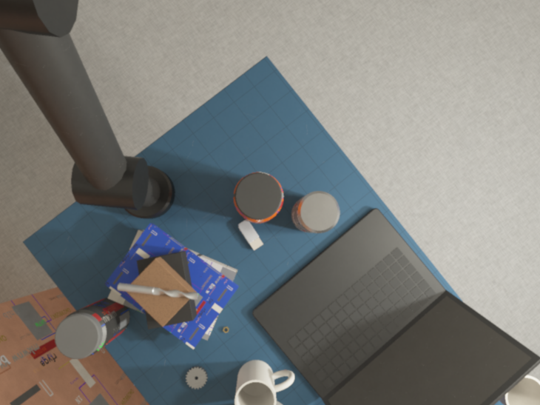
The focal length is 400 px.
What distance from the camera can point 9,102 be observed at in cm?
149.8

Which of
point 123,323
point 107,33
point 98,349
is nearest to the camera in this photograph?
point 98,349

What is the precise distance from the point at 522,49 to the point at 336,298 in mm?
1461

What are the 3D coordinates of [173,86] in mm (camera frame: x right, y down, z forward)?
(-368, -443, 1523)

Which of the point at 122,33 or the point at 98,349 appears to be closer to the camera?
the point at 98,349

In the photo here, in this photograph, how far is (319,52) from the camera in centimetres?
155.2

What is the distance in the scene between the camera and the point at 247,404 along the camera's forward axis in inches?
26.11

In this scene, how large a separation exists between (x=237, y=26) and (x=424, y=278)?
1233 millimetres

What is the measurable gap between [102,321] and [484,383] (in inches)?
22.68

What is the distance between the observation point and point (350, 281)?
0.718 m

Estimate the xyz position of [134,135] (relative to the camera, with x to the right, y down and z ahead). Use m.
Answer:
(-0.513, -0.254, 1.506)

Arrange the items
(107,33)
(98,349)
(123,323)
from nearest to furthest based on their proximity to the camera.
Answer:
(98,349) → (123,323) → (107,33)

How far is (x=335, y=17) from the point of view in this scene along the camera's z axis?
1564 mm

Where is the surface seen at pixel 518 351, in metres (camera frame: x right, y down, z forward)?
(0.371, 0.222, 0.585)

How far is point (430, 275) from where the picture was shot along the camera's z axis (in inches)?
28.51

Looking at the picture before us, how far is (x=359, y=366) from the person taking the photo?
2.324 feet

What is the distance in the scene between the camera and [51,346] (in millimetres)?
1053

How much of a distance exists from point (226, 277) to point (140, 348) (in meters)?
0.208

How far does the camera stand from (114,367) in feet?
4.079

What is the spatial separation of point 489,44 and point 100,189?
1.640 meters

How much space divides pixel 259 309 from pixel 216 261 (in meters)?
0.116
